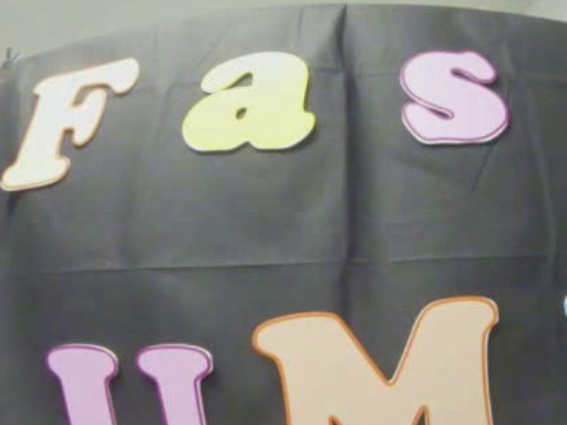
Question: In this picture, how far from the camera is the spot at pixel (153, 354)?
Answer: 63.2 cm or so.

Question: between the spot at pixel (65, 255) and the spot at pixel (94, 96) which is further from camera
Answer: The spot at pixel (94, 96), it's more distant.

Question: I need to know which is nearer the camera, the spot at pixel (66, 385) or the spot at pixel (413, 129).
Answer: Closer: the spot at pixel (66, 385)

